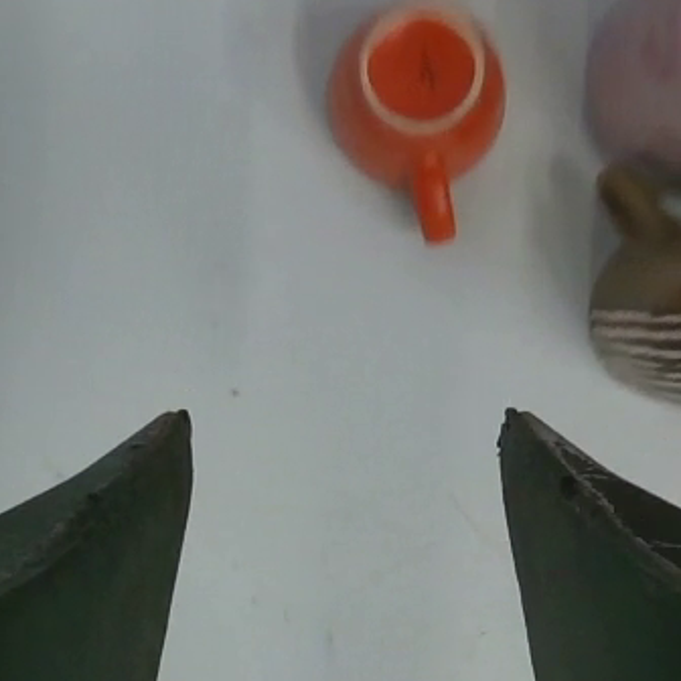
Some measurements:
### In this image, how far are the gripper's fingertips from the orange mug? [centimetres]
13.2 centimeters

